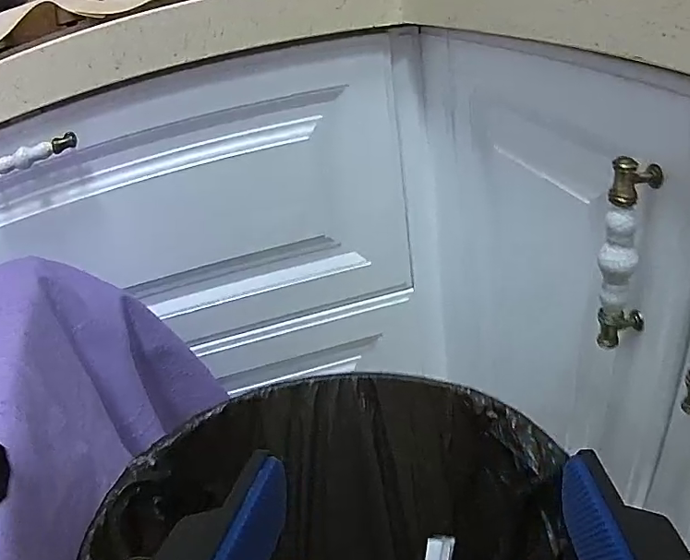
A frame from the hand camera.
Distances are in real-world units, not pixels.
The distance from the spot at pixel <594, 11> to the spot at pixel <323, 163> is 38.4 cm.
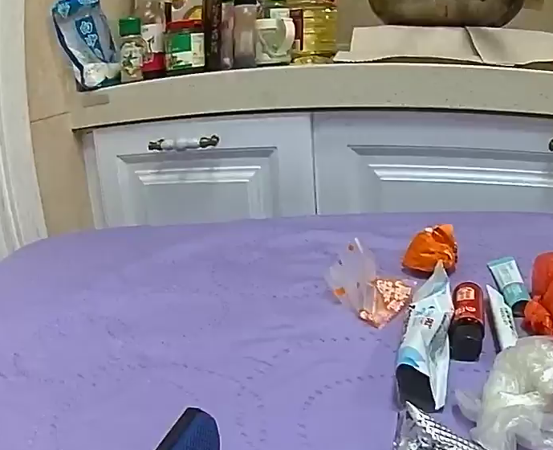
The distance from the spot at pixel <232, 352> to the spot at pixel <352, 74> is 44.2 cm.
